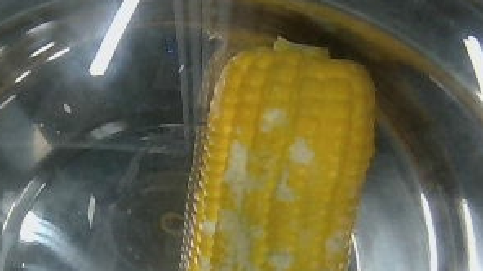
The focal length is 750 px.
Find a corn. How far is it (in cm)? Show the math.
Position in the image: (286, 146)
Opposite edges: (195, 176), (354, 210)
Span in the image = √((354 - 195)² + (210 - 176)²) = 163 px
Physical span ≈ 5.0 cm
Depth = focal length · physical span / span in the image = 750 · 5.0 / 163 = 23.0 cm
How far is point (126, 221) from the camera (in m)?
0.286
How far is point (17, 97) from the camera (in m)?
0.248
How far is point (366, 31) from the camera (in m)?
0.208
